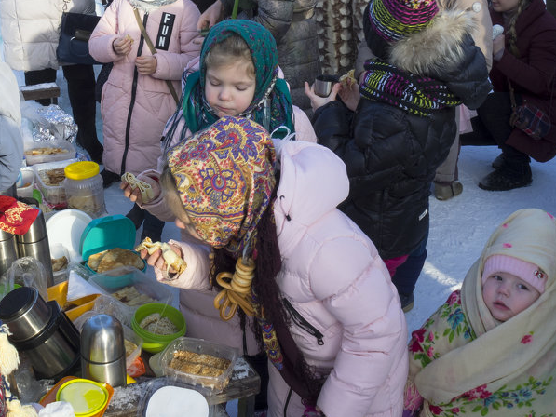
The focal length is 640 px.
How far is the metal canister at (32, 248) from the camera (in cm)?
276.6
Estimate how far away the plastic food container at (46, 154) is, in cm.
411.7
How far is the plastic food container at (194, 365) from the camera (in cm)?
216.2
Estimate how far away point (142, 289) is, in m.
2.998
